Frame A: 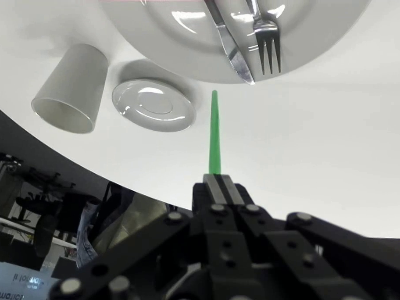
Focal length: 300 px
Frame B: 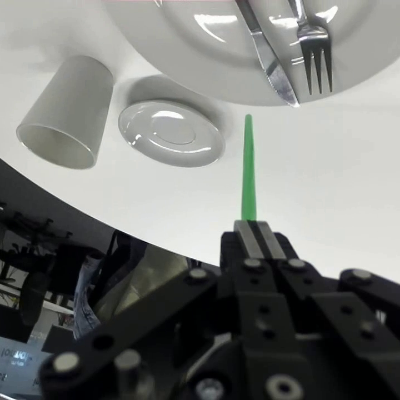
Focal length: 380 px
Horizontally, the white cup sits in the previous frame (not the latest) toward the left.
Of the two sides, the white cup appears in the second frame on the left.
